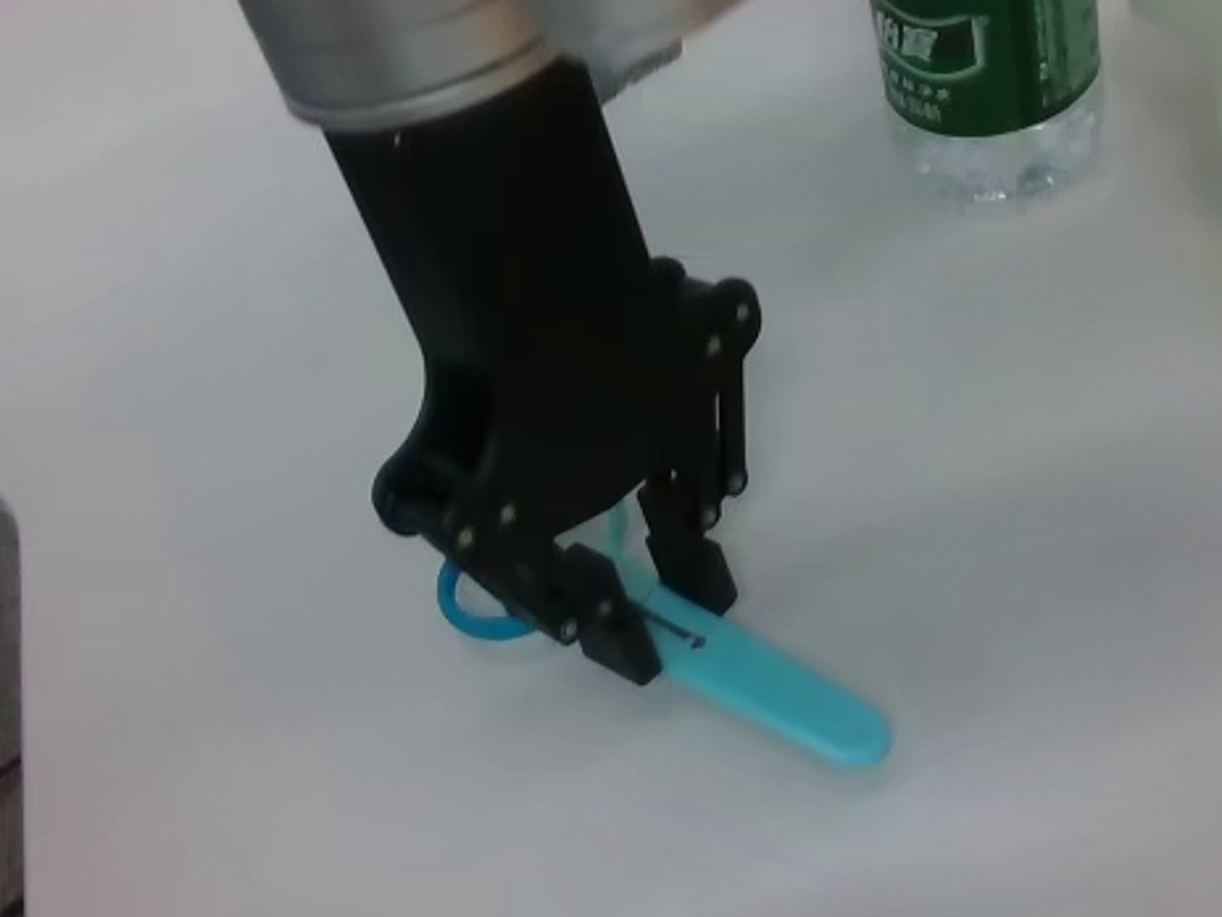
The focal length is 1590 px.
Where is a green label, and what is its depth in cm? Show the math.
Pixel: (988, 48)
Edge pixels: (881, 49), (1097, 12)
Apparent span = √((1097 − 881)² + (49 − 12)²) = 219 px
Actual span ≈ 5.5 cm
Depth = focal length × actual span ÷ apparent span = 1590 × 5.5 ÷ 219 = 39.9 cm
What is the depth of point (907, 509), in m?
0.387
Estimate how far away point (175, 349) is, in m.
0.494
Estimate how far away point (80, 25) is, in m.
0.643
